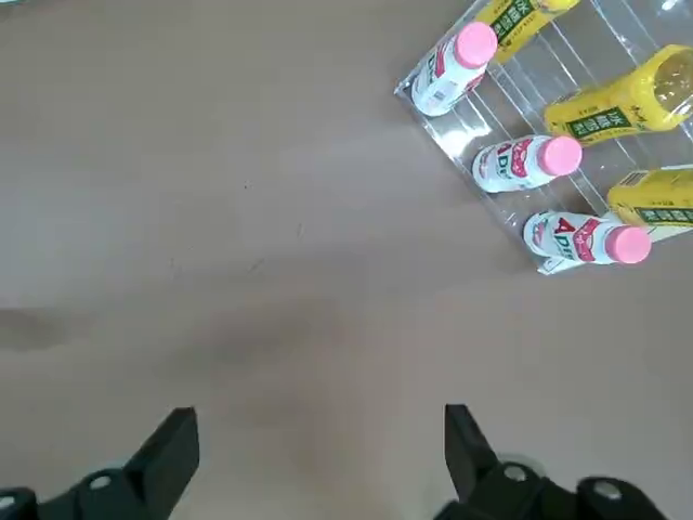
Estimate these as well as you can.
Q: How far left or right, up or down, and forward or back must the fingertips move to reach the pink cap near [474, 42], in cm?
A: right by 12.9; up by 23.5; forward by 27.2
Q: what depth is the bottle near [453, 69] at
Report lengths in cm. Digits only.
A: 42.9
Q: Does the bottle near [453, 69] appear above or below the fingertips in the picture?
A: above
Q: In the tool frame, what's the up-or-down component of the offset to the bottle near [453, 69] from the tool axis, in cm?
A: up by 21.9
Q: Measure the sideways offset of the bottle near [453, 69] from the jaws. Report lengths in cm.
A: right by 11.6
